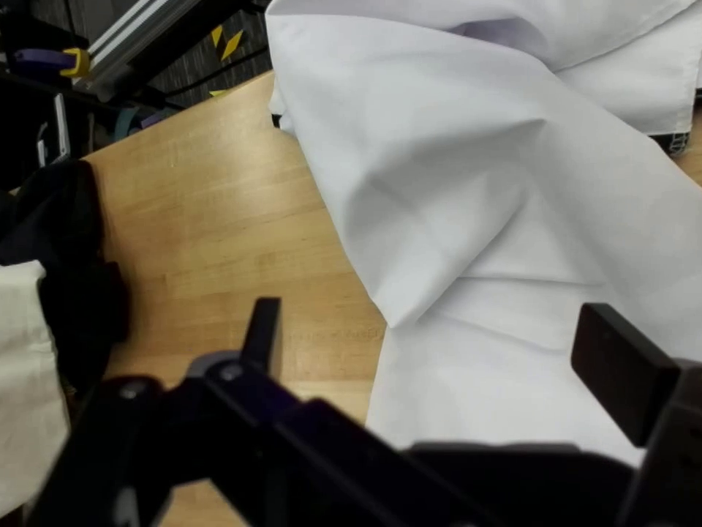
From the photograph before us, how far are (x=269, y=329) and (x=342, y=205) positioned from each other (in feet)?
0.67

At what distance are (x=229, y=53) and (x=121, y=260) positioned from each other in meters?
1.09

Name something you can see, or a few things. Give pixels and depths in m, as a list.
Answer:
- linen (487, 190): 0.308 m

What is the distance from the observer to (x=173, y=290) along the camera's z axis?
20.12 inches

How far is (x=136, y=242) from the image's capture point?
548 millimetres

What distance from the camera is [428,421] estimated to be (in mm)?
348

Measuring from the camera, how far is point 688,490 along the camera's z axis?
7.7cm

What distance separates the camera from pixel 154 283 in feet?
1.73

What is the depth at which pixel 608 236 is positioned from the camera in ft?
0.81

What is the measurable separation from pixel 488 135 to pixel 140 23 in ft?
1.33

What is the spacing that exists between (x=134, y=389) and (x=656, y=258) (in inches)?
8.84

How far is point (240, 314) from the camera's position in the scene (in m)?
0.46

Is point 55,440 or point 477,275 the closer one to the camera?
point 477,275

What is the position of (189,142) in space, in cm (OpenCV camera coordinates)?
(-15.5, -11.6, 50.8)

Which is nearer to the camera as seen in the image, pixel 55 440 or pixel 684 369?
pixel 684 369

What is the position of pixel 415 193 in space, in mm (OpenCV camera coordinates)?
(38, -41, 315)

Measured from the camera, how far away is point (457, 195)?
0.31 metres

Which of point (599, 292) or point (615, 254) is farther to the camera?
point (599, 292)
